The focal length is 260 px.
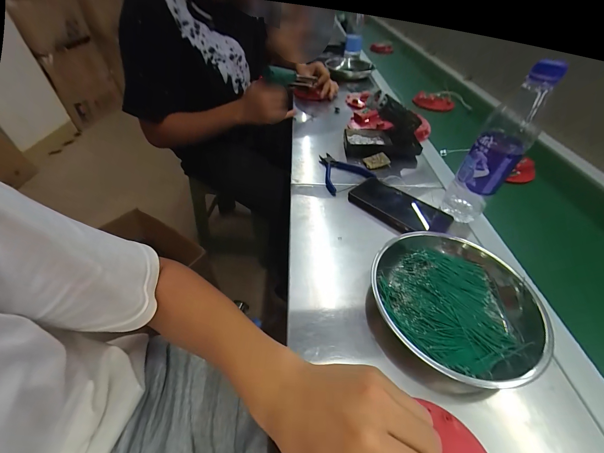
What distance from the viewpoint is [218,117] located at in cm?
76.1

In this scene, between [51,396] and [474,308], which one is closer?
[51,396]

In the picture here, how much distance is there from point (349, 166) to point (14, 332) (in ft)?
1.691

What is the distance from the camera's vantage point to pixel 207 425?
1.106 feet

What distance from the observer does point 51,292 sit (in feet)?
0.667

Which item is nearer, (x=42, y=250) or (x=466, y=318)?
(x=42, y=250)

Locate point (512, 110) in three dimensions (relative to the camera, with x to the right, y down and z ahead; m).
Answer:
(0.273, -0.150, 0.335)

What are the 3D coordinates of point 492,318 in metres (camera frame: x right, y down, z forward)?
(0.225, 0.109, 0.306)

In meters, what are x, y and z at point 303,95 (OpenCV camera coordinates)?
(0.004, -0.433, 0.854)

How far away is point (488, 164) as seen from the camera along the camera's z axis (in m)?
0.367

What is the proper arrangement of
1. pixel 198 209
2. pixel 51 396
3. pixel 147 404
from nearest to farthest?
pixel 51 396 < pixel 147 404 < pixel 198 209

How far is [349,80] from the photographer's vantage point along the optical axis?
1066 millimetres

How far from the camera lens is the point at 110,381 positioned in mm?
290

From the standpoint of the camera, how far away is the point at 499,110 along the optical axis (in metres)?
0.343

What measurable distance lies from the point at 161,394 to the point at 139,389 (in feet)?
0.173

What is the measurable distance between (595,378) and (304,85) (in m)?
0.841

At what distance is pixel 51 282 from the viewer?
0.661 ft

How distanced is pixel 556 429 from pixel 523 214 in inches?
18.00

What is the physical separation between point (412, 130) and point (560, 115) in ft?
1.085

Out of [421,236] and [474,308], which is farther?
[421,236]

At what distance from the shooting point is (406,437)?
0.544 ft

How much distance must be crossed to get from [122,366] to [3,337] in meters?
0.154

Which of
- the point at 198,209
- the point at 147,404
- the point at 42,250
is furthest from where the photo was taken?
the point at 198,209
